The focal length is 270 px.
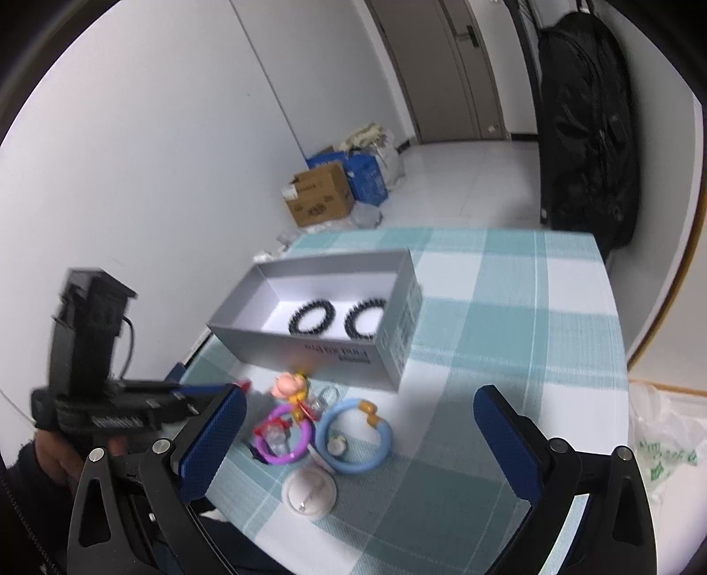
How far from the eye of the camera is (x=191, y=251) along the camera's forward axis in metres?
0.90

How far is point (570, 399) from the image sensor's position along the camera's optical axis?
5.43 inches

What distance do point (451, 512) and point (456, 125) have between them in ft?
8.49

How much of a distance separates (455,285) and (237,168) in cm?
110.9

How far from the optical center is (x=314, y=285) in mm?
287

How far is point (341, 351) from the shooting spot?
17.5 cm

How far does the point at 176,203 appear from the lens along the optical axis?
31.35 inches

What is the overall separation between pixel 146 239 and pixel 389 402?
3.262 feet

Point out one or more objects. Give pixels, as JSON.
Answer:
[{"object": "closed ring", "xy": [285, 438]}]

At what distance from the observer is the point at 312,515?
5.60 inches

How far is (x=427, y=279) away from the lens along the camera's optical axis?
10.96 inches

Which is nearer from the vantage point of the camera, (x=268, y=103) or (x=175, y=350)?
(x=175, y=350)

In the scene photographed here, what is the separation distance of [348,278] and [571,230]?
1.328 ft

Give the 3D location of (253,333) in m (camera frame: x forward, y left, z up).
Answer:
(0.204, 0.085, -0.021)

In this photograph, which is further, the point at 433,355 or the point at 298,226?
the point at 298,226

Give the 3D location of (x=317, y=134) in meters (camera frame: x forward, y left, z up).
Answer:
(1.306, 0.247, 0.972)

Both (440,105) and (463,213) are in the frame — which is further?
(440,105)

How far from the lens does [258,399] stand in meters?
0.23
